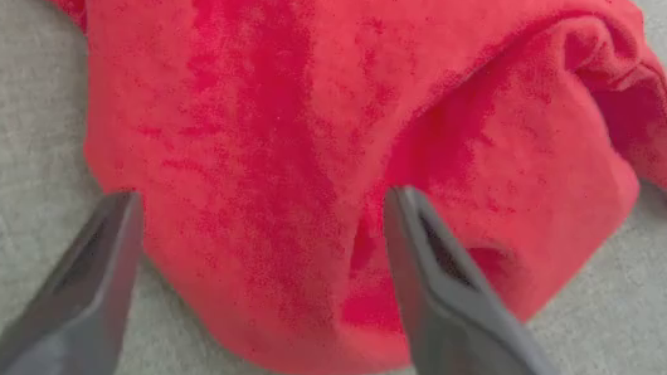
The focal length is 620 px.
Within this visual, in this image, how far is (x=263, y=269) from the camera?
4.97 inches

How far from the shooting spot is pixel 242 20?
0.13 meters

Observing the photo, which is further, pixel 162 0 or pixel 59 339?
pixel 162 0

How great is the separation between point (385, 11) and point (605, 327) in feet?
0.42

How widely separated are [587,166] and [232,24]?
81mm

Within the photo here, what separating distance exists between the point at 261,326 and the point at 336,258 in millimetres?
22

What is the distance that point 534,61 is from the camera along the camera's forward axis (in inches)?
5.30

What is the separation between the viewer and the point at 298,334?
0.414 feet

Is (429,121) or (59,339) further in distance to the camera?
(429,121)

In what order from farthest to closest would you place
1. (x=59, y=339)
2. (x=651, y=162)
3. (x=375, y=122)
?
(x=651, y=162), (x=375, y=122), (x=59, y=339)

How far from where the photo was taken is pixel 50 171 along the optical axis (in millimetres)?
123

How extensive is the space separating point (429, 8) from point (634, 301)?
0.14 meters

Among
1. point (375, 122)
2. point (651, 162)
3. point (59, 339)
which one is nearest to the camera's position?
point (59, 339)

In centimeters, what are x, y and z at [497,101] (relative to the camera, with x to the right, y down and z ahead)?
(3.4, -1.9, 13.5)

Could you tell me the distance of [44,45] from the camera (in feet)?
0.43

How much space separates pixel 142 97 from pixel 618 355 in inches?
6.37

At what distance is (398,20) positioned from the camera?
0.418 feet

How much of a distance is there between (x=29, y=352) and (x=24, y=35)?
8.8 centimetres

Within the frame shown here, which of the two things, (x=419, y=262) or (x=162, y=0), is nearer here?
(x=419, y=262)

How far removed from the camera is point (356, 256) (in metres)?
0.13

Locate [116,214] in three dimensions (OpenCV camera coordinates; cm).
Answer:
(-3.5, 0.4, 9.6)

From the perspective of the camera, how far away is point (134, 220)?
9.8 centimetres

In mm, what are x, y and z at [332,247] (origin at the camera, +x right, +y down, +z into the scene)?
(0, 11, 122)
